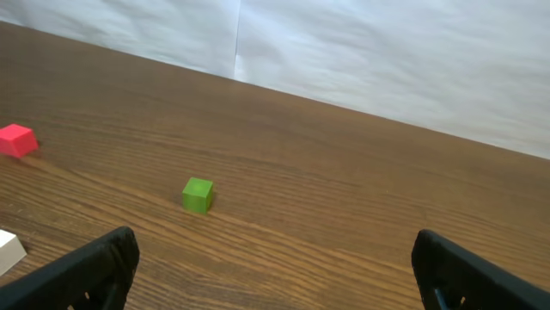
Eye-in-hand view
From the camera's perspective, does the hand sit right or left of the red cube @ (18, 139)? right
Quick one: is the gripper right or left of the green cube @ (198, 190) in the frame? right
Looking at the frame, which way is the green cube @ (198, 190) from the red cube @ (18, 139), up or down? down
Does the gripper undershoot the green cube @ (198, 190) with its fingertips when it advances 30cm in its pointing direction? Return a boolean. false
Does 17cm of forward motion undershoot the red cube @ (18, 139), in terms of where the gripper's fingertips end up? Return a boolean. true
